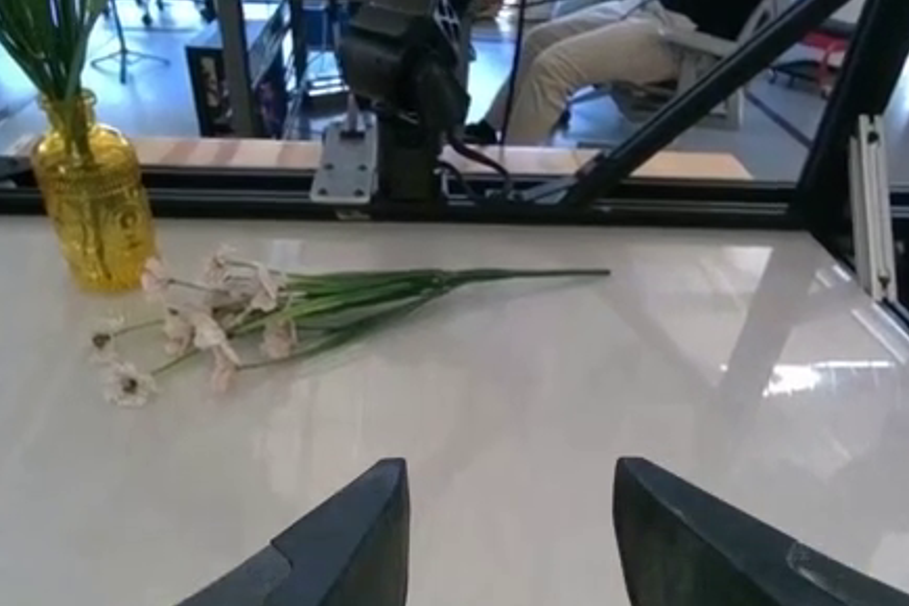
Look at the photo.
How long is a straight line from the fingertips to the yellow vase in centimeters? Leave out the unit.
43.5
